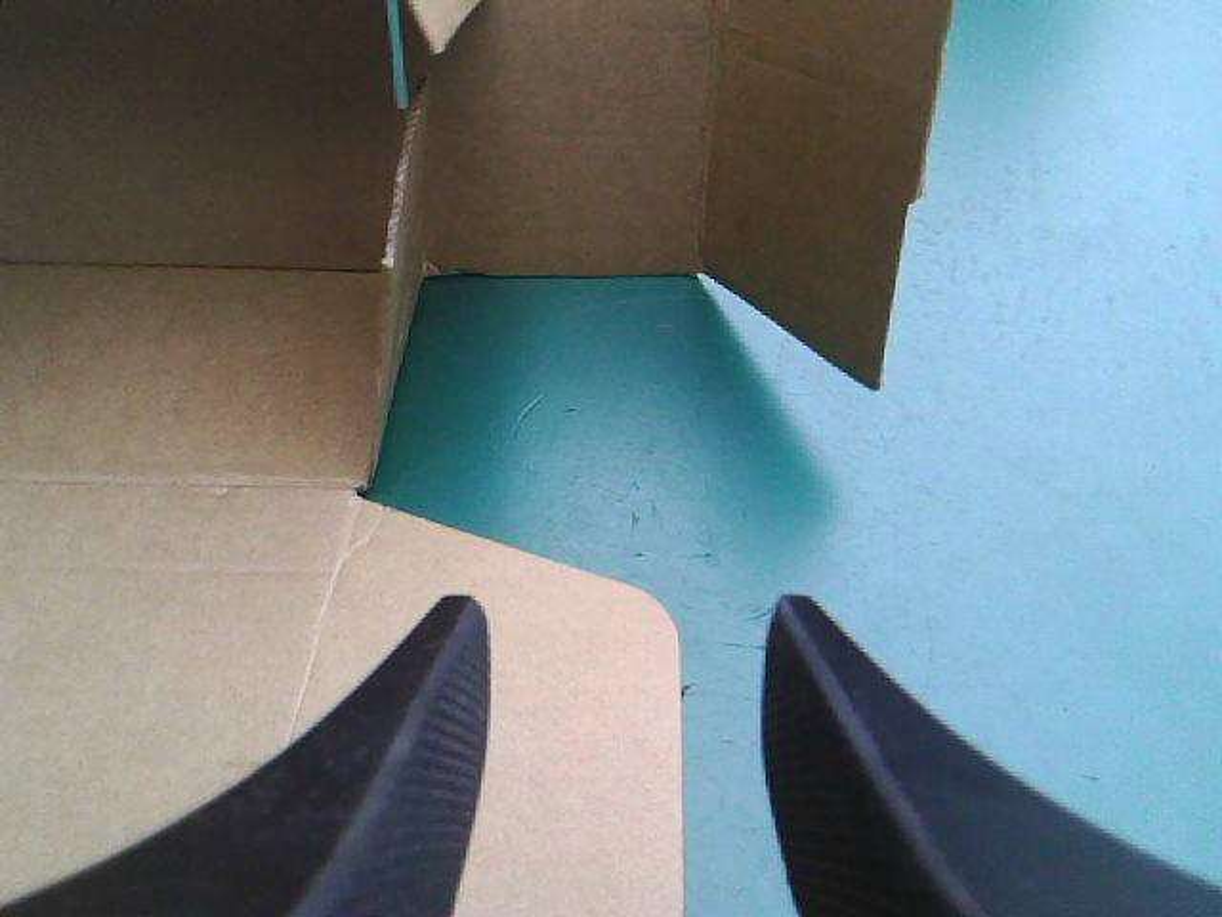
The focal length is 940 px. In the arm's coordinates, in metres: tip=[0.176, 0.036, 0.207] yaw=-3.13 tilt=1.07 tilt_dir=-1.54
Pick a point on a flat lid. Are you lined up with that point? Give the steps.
Flat lid: pixel (189, 633)
Where the gripper would land if lowered straight down: (623, 909)
Error right in the picture: about -0.119 m
Error up in the picture: about 0.066 m
Picture right, in the arm's axes = (cos(yaw), sin(yaw)) = (cos(-3.13), sin(-3.13)) = (-1.000, -0.012)
Picture up, in the arm's axes = (-sin(yaw), cos(yaw)) = (0.012, -1.000)
Move = error right * picture right + error up * picture up = -0.119 * (-1.000, -0.012) + 0.066 * (0.012, -1.000) = (0.120, -0.065) m
Goal = tip + move = (0.176, 0.036) + (0.120, -0.065) = (0.296, -0.029) m
Distance to move = sqrt(0.120^2 + (-0.065)^2) = 0.136 m
Lined up (within 0.02 m)? 0.136 >= 0.02, so no
